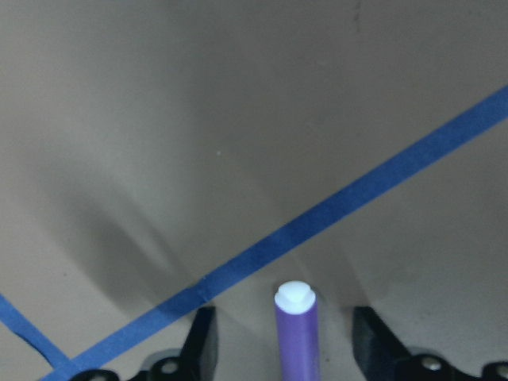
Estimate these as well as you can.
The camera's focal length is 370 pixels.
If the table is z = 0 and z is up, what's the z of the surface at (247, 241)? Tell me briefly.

The surface at (247, 241) is 0.0 inches above the table.

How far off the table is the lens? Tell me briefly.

The camera is 4.9 inches above the table.

